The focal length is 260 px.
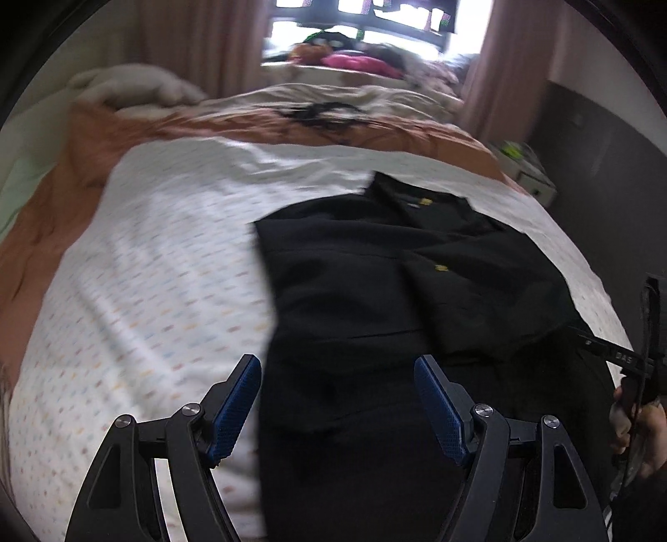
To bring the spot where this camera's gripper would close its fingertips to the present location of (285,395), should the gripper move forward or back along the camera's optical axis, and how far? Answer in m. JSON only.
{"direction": "forward", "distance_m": 0.082}

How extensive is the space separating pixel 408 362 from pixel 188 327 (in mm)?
252

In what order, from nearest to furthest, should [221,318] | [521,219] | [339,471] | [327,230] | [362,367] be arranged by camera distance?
[339,471], [362,367], [221,318], [327,230], [521,219]

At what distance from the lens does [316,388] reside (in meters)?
0.224

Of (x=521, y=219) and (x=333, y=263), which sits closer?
(x=333, y=263)

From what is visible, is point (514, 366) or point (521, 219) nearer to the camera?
point (514, 366)

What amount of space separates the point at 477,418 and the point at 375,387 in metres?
0.174

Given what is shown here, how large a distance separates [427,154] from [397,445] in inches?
26.46

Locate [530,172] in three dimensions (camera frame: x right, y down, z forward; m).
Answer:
(1.186, -0.714, 1.097)

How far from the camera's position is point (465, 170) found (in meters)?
0.626

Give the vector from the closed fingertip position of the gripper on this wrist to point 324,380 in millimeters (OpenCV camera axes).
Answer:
(-10, 50, 101)

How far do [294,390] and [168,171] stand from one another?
21.32 inches

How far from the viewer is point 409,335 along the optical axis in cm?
27.7

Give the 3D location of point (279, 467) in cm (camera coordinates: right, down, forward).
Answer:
(-4.6, 14.6, 17.2)

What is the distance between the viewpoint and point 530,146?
1.247m

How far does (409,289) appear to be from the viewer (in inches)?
12.70

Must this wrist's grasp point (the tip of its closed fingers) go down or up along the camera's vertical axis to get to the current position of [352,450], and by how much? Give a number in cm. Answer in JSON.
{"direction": "down", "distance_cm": 10.1}

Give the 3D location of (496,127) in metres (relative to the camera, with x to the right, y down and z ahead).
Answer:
(1.037, -1.046, 1.158)

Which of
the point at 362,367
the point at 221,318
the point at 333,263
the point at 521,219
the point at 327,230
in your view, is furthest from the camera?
the point at 521,219

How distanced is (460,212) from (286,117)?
498 mm

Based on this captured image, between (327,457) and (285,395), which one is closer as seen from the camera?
(327,457)

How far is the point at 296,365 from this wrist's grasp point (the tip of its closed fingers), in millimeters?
118

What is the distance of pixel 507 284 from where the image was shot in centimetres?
34.9

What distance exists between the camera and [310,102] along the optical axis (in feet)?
2.679

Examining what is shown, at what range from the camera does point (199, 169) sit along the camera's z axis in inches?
18.17

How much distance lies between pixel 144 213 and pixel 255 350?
0.374 meters

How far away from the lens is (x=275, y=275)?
0.308m
